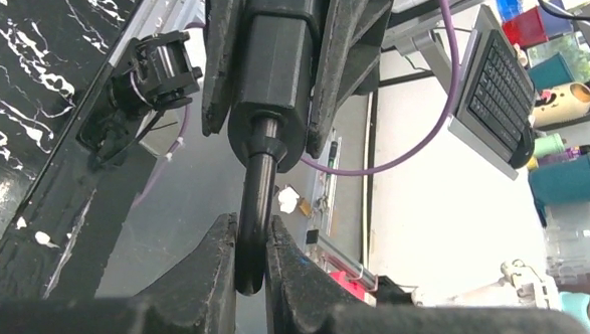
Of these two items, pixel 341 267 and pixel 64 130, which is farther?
pixel 341 267

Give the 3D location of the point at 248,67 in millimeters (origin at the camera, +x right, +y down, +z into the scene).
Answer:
(-14, -29, 129)

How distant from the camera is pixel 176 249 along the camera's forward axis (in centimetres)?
61.3

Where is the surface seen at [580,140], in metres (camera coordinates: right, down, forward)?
(1.616, -0.151, 2.602)

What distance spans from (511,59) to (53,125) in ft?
2.33

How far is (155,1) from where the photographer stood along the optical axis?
0.70 metres

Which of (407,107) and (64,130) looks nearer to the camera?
(64,130)

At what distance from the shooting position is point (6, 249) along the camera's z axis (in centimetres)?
43.0

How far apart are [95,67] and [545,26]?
325.6cm

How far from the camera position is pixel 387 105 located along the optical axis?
3181 mm

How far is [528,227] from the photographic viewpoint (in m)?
2.24

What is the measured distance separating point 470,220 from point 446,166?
0.40 m

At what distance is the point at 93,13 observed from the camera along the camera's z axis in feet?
1.94

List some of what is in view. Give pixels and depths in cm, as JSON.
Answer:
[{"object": "thin black shackle", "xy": [252, 226], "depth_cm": 12.0}]

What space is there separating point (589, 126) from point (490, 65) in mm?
2376

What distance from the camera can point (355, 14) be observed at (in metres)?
0.14

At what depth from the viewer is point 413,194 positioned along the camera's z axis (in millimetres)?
2646

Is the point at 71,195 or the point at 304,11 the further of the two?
the point at 71,195
